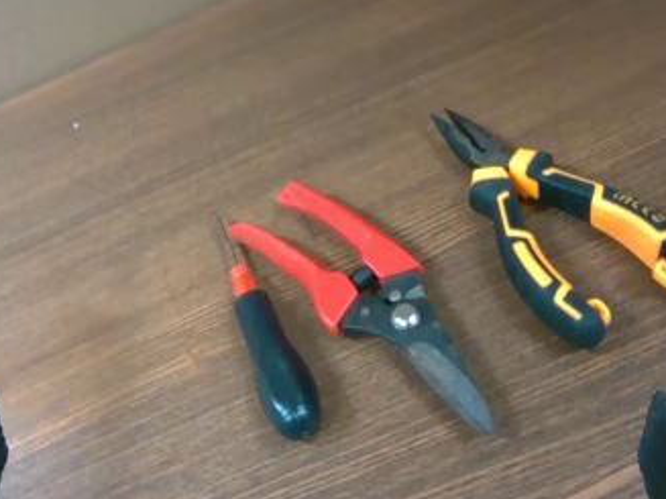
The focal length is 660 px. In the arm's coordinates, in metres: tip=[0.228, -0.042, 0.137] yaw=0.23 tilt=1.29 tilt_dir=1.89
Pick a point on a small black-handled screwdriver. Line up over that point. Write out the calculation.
Small black-handled screwdriver: at (267, 349)
Spot straight below the gripper: below the picture
Gap right in the picture: about -0.065 m
Gap up in the picture: about 0.110 m
Picture right, in the arm's axes = (cos(yaw), sin(yaw)) = (cos(0.23), sin(0.23)) = (0.974, 0.228)
Picture up, in the arm's axes = (-sin(yaw), cos(yaw)) = (-0.228, 0.974)
Move = gap right * picture right + gap up * picture up = -0.065 * (0.974, 0.228) + 0.110 * (-0.228, 0.974) = (-0.088, 0.092) m
New position = tip + move = (0.228, -0.042) + (-0.088, 0.092) = (0.140, 0.050) m
Length of the move = sqrt((-0.088)^2 + 0.092^2) = 0.127 m
Lined up to begin with (within 0.02 m)? 0.127 >= 0.02, so no
